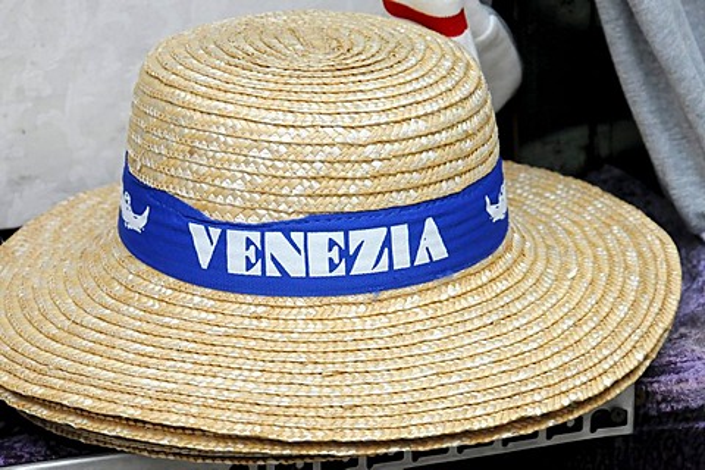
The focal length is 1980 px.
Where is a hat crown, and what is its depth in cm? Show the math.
Pixel: (310, 116)
Endpoints: (131, 119), (492, 113)
Size in pixels = √((492 - 131)² + (119 - 113)²) = 361 px
Real size ≈ 17.6 cm
Depth = focal length · real size / size in pixels = 1980 · 17.6 / 361 = 96.5 cm
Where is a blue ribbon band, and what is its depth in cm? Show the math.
Pixel: (315, 243)
Endpoints: (127, 246), (503, 240)
Size in pixels = √((503 - 127)² + (246 - 240)²) = 376 px
Real size ≈ 18.4 cm
Depth = focal length · real size / size in pixels = 1980 · 18.4 / 376 = 96.9 cm
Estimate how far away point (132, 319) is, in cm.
97.5
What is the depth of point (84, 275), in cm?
103.2
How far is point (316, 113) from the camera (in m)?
0.950
